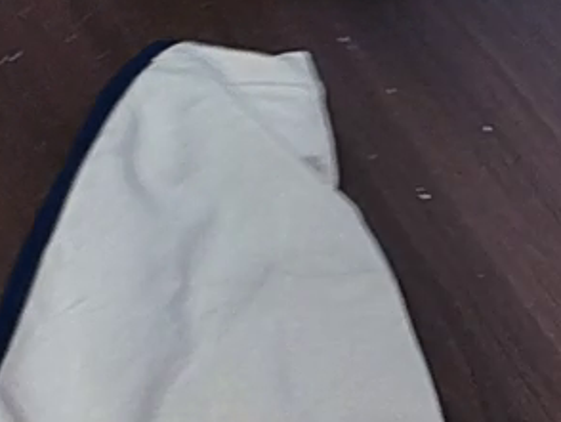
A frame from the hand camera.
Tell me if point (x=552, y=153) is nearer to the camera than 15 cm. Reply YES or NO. NO
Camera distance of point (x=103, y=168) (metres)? 0.216 m
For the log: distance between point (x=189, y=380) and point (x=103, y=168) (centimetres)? 7.7 cm
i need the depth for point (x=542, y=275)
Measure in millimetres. 280 mm
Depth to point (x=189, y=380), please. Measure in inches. 8.4 in
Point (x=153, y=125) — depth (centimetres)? 22.5 cm
